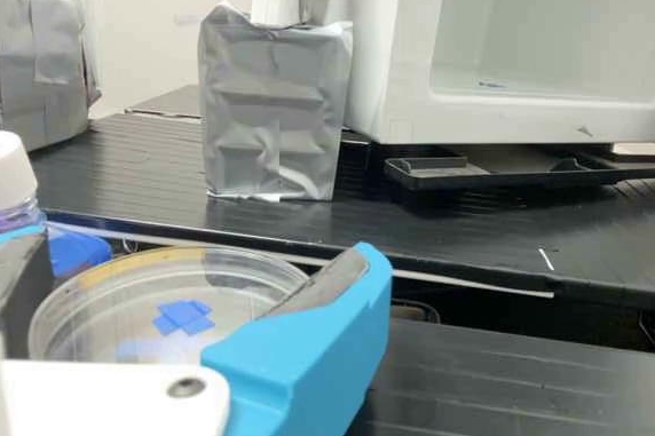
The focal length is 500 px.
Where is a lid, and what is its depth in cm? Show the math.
Position in the image: (6, 177)
Opposite edges: (7, 132), (7, 208)
Size in the image = 208 - 132 = 76 px
Actual size ≈ 3.9 cm
Distance = focal length * actual size / size in the image = 500 * 3.9 / 76 = 25.7 cm
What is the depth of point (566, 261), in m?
0.291
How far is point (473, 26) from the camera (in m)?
0.663
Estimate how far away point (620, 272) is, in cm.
28.2
